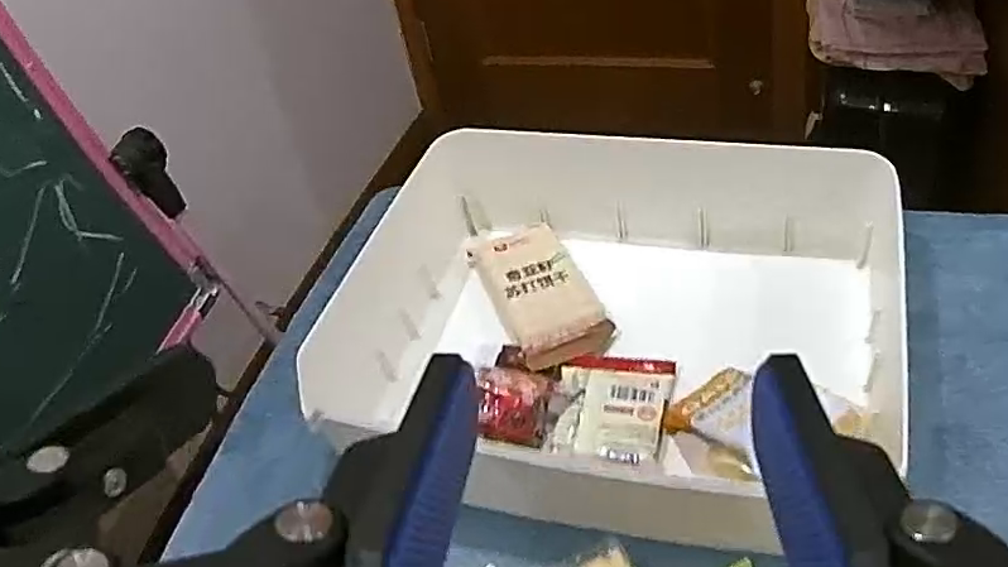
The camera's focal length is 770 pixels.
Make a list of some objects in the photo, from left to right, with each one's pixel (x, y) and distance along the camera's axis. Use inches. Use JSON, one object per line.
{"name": "red snack packet", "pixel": [513, 402], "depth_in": 16.3}
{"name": "beige cracker package", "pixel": [542, 302], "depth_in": 19.5}
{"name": "white plastic bin", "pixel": [705, 258], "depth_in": 21.1}

